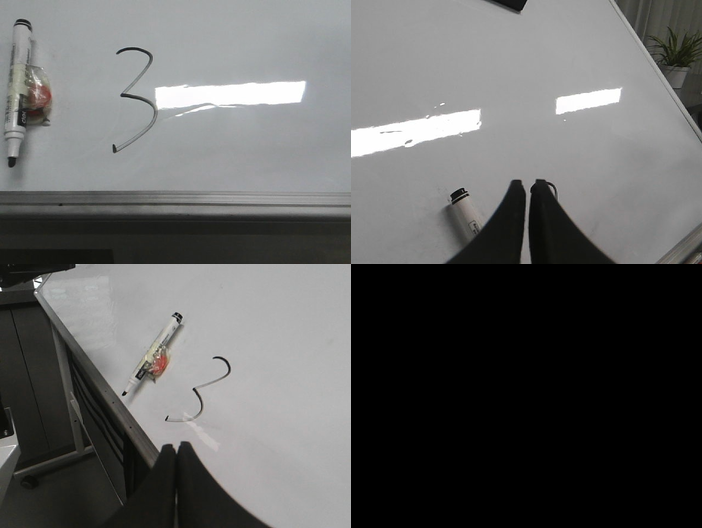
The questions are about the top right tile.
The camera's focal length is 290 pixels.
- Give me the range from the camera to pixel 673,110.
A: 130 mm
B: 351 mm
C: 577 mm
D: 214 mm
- C
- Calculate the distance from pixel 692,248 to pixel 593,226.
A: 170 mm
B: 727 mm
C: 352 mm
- A
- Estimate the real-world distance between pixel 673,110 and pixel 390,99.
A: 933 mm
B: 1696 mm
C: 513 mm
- C
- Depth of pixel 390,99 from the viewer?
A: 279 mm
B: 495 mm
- A
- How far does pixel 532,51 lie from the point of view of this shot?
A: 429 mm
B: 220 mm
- A
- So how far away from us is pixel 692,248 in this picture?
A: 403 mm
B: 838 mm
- A
